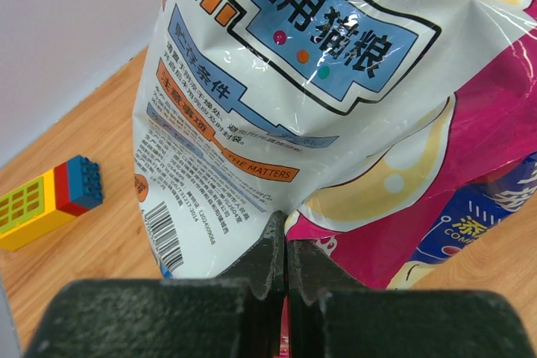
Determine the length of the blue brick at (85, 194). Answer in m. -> That's around 0.066 metres.
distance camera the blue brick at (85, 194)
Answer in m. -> 0.387 metres, roughly.
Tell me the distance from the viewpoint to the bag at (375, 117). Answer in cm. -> Depth: 10.2 centimetres.
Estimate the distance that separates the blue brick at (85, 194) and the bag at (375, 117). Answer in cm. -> It comes to 39.7 centimetres.
